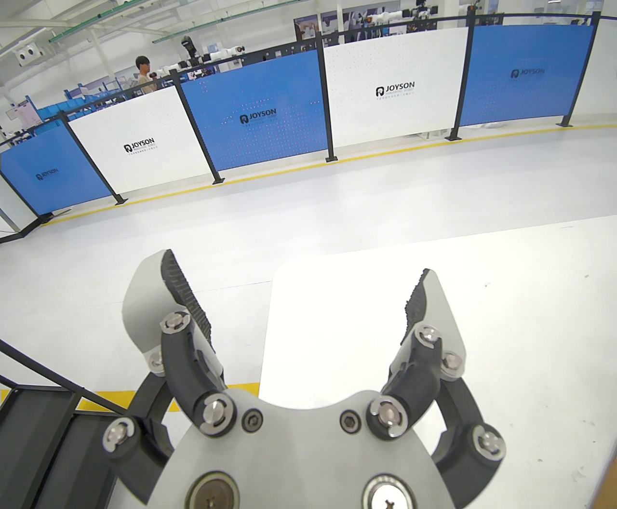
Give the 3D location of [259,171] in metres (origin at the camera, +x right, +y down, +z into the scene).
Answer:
(-0.506, -1.107, 2.852)

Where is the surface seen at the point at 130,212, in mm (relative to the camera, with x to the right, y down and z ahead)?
(-2042, -578, 2693)

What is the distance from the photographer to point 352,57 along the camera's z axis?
2.12m

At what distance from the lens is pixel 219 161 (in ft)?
9.54

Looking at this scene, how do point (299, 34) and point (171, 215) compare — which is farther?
point (299, 34)

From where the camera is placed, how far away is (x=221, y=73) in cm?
226.7

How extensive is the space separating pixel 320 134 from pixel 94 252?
105.84 inches

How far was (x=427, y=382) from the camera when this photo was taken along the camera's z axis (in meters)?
0.07

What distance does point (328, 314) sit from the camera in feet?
1.29

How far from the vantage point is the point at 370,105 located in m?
2.40

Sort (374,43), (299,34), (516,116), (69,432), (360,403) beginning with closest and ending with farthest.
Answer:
(360,403)
(69,432)
(374,43)
(516,116)
(299,34)

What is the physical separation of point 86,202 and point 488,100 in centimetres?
511.9

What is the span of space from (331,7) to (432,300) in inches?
205.61

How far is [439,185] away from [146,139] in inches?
127.35

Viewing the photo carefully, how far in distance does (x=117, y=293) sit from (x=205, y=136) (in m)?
2.01

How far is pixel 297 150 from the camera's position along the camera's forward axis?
279.0 centimetres

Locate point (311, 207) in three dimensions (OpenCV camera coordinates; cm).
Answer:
(9.8, -48.3, 207.2)

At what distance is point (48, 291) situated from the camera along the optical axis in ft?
6.08

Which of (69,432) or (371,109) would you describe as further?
(371,109)

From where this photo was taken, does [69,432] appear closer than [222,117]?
Yes

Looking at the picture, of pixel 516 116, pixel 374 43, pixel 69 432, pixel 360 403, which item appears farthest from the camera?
pixel 516 116

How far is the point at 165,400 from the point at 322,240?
1.68 meters

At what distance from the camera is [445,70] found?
2.13 metres
